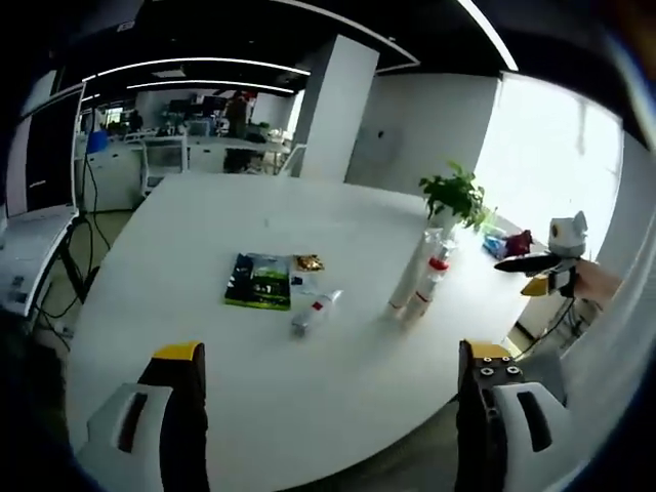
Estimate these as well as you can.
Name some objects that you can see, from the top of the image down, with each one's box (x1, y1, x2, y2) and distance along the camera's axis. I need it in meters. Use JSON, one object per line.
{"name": "white chair", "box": [138, 135, 189, 198], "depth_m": 1.302}
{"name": "white chair", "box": [277, 144, 306, 177], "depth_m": 1.890}
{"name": "green potted plant", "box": [419, 161, 488, 234], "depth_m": 0.907}
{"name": "blue plastic packet", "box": [483, 235, 505, 259], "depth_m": 0.936}
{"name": "clear plastic tube", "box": [292, 290, 342, 337], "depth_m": 0.325}

